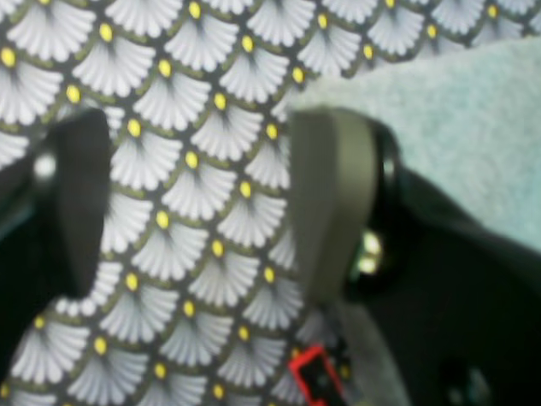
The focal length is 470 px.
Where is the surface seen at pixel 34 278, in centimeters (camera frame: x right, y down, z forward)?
(-4.4, 1.4, 8.2)

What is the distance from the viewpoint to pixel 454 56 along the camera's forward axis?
0.771ft

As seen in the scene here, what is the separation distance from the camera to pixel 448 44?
23.5 centimetres

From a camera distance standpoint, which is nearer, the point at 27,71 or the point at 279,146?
the point at 27,71

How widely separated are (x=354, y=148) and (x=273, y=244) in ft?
0.416

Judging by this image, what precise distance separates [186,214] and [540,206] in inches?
7.03

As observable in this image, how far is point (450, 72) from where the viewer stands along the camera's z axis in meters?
0.232

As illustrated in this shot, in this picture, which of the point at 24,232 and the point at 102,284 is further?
the point at 102,284

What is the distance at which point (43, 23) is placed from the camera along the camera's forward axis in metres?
0.164

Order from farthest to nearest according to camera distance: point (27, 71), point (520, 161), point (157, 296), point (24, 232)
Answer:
point (520, 161), point (157, 296), point (27, 71), point (24, 232)

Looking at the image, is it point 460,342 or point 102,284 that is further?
point 102,284

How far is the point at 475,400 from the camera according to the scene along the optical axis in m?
0.077

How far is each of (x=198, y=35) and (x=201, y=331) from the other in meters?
0.126

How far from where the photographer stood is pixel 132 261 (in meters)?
0.188

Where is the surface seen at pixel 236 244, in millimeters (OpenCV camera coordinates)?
(-16, 18, 205)

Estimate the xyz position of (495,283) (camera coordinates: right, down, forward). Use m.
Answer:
(0.032, 0.011, 0.073)

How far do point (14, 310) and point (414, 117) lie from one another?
0.195 meters

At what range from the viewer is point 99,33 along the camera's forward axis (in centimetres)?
17.3

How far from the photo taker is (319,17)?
0.208 metres

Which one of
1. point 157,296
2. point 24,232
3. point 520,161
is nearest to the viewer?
point 24,232

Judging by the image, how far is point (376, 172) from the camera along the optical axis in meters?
0.088

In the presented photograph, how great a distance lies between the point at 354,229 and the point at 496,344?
28mm

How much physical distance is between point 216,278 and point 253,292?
0.019 m
